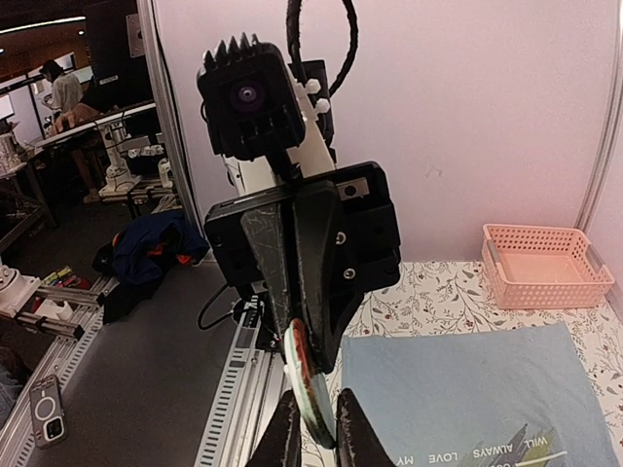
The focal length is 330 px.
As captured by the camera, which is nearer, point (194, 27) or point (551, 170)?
point (194, 27)

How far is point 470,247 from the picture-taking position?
782mm

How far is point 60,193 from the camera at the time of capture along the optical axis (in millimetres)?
3079

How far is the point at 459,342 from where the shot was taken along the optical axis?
55.0 cm

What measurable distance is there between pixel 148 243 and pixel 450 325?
2.239ft

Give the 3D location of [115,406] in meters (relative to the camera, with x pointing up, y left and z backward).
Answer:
(-0.317, 0.359, -0.473)

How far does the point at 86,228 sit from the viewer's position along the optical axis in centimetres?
266.8

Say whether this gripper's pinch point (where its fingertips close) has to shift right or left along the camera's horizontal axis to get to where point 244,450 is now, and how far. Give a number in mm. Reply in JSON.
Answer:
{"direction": "left", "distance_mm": 103}

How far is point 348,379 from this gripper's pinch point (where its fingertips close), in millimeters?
470

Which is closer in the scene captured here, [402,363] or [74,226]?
[402,363]

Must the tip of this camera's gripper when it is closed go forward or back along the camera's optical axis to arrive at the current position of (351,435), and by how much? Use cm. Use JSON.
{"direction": "back", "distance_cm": 2.3}

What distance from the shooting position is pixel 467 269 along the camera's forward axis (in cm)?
71.5

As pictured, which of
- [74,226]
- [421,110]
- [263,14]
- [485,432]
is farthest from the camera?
[74,226]

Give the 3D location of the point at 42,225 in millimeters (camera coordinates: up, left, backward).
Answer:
(70, 2916, -2759)

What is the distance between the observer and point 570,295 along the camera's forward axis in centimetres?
54.2

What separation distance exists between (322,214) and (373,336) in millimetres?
500

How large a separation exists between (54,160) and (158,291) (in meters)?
3.511

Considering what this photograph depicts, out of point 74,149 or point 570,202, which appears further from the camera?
point 74,149

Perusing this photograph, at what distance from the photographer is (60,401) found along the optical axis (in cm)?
46.2

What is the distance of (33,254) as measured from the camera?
234.7cm

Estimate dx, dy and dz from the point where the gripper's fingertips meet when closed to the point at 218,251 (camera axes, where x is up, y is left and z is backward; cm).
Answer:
(4.2, 5.1, -7.8)

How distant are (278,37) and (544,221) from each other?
762 millimetres

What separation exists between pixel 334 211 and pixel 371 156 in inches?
22.62

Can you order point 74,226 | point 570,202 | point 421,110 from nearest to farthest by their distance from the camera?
1. point 421,110
2. point 570,202
3. point 74,226

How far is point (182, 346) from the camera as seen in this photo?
0.593m

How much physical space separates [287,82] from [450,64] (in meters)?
0.579

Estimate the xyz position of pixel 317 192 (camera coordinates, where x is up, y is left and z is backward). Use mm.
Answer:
(18, -2, -153)
